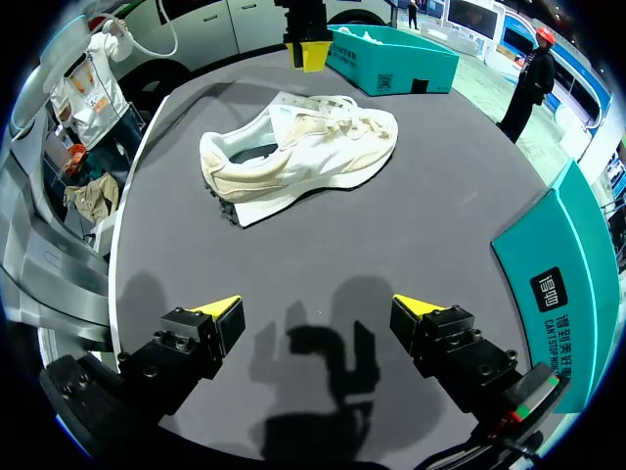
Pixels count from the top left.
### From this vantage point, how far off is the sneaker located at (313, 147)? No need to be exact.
218 millimeters

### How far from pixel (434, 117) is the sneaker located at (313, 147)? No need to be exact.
348 millimeters

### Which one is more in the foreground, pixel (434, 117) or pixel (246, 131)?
Pixel (246, 131)

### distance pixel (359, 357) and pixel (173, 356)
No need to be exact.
192 millimeters

